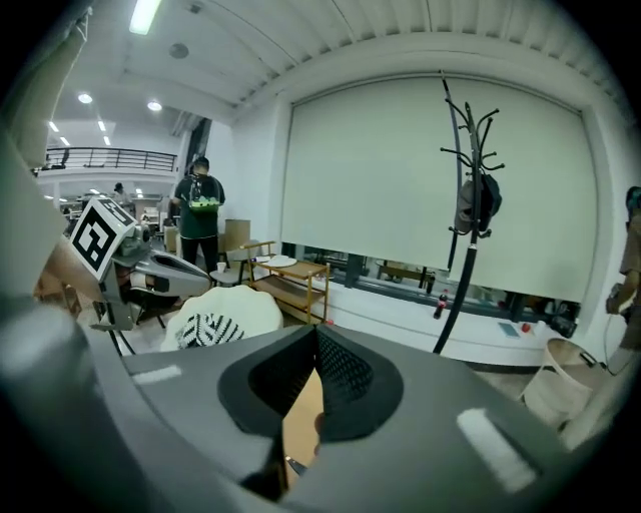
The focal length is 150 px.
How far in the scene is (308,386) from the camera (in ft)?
1.364

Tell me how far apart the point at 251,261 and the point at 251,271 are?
0.513ft

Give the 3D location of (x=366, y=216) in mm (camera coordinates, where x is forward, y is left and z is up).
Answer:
(1246, -418, 259)

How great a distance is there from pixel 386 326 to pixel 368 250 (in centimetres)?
63.5

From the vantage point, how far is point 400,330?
3.244 feet

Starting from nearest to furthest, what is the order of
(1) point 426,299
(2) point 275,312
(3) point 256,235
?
(2) point 275,312 < (1) point 426,299 < (3) point 256,235

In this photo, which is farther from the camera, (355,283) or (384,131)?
(355,283)

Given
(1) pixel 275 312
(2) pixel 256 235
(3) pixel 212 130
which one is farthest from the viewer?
(3) pixel 212 130

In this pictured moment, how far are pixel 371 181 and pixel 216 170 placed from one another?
2477 mm

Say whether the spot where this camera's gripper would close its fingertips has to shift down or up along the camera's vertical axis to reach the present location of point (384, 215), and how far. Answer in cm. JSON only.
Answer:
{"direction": "up", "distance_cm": 30.9}

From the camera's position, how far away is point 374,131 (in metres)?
1.089

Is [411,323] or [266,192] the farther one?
[266,192]

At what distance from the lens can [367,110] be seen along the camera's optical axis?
107.7cm

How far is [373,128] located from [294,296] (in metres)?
1.561

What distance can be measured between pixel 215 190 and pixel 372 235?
63.92 inches

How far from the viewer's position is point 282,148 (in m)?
1.554

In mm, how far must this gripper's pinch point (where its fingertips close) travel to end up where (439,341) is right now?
944

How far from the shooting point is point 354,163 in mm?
1233

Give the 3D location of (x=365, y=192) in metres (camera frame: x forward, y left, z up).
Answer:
(1.222, -0.410, 0.465)

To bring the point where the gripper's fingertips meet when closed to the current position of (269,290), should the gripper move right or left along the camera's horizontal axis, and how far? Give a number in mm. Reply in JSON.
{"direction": "left", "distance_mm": 380}

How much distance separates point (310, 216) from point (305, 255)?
2.517ft

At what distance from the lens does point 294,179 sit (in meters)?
1.592

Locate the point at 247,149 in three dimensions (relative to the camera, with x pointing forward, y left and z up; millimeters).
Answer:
(1679, 903, 1273)

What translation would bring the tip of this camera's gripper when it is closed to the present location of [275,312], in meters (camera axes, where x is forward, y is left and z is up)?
(0.834, 0.266, -0.378)

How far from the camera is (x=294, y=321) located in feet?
4.514

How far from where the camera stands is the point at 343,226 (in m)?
1.368
